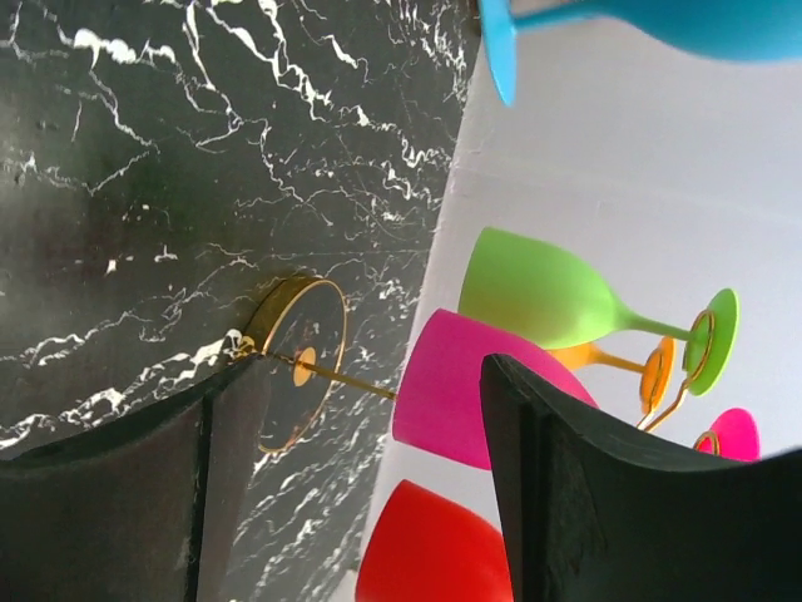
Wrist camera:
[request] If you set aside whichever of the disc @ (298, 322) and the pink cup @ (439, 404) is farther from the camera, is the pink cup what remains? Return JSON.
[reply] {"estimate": "yes"}
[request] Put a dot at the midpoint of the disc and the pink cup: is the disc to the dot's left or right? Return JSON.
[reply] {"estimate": "left"}
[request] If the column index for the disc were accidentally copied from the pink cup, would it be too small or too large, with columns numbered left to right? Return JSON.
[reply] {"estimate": "too large"}
